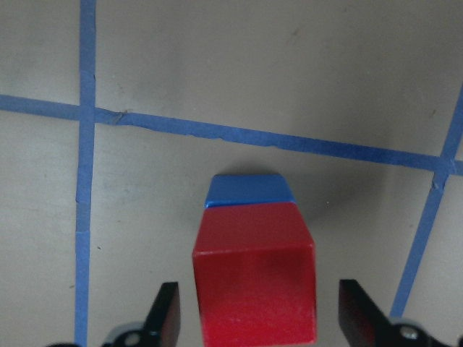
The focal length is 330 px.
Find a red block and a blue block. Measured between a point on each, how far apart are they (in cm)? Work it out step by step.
Red block: at (255, 251), depth ≈ 13.8 cm
Blue block: at (230, 189), depth ≈ 19.9 cm
Difference in the image plane ≈ 2.5 cm
Depth difference = 19.9 - 13.8 = 6.1 cm
Total distance = sqrt(difference in the image plane^2 + depth difference^2) = sqrt(2.5^2 + 6.1^2) = 6.6 cm
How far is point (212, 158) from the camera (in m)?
0.223
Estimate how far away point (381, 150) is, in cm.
22.0
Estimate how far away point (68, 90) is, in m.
0.212
